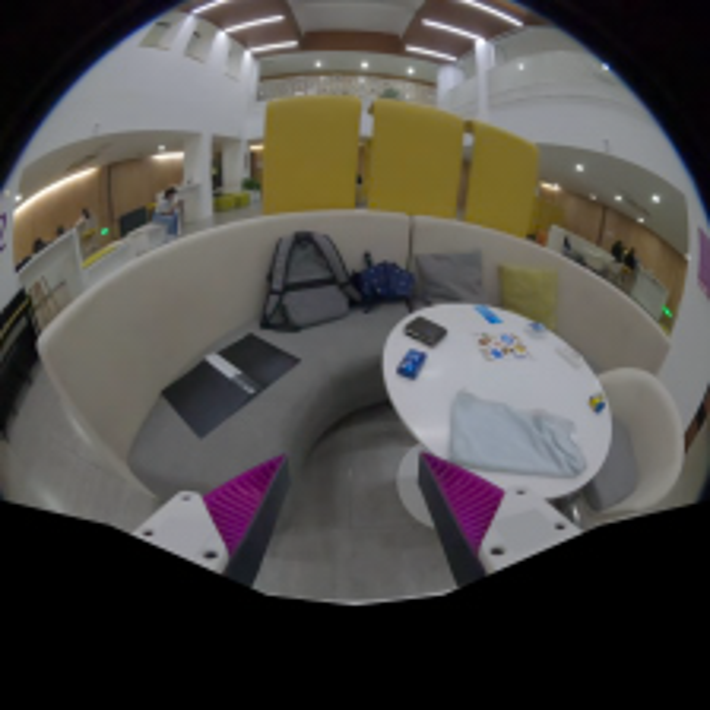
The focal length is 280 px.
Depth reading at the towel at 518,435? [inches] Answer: 21.2
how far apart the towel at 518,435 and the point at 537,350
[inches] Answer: 17.4
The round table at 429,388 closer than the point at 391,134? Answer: Yes
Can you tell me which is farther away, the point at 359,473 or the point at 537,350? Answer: point at 359,473
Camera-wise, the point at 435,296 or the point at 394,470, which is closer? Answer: point at 394,470
